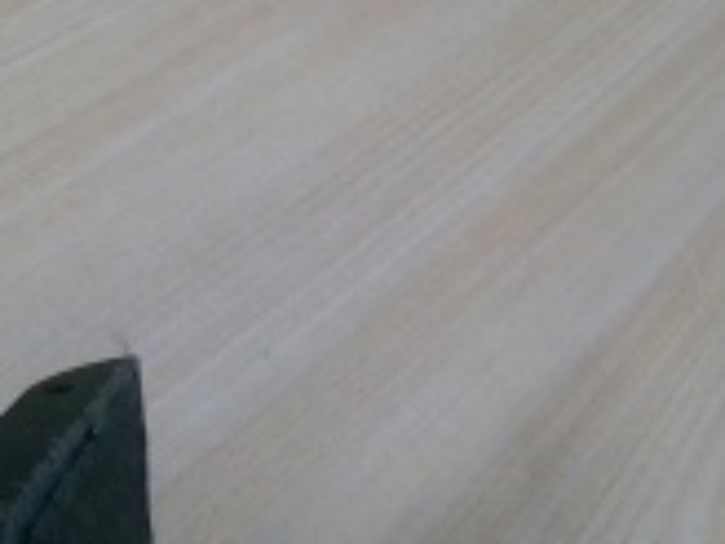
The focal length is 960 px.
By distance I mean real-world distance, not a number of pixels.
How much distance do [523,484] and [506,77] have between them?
88mm

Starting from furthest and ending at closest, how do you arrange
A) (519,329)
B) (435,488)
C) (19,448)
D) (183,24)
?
(183,24) > (519,329) > (435,488) > (19,448)

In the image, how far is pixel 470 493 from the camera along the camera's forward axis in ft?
0.465

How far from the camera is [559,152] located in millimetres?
188

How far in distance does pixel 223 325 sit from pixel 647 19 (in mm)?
129

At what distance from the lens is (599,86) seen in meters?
0.202

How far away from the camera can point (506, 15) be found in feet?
0.680

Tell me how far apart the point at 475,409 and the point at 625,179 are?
2.53 inches

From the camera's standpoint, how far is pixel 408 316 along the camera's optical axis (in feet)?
0.516

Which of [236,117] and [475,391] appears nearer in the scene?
[475,391]

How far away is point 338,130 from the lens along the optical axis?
17.6 centimetres

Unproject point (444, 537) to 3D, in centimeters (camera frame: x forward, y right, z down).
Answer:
(13.7, 1.2, 3.9)

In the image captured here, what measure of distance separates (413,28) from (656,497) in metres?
0.103

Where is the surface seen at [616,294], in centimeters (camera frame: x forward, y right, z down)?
(17.1, 4.5, 0.4)

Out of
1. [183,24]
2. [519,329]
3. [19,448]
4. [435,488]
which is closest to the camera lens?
[19,448]

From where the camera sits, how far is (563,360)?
16.0 centimetres

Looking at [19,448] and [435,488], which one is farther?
[435,488]

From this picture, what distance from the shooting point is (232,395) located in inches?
5.57

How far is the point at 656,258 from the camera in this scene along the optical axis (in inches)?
7.03

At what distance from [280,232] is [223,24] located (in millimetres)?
48

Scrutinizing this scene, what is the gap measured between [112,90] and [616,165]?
95 mm

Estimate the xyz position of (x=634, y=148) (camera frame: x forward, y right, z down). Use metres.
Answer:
(0.194, 0.054, -0.024)

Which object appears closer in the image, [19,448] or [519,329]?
[19,448]
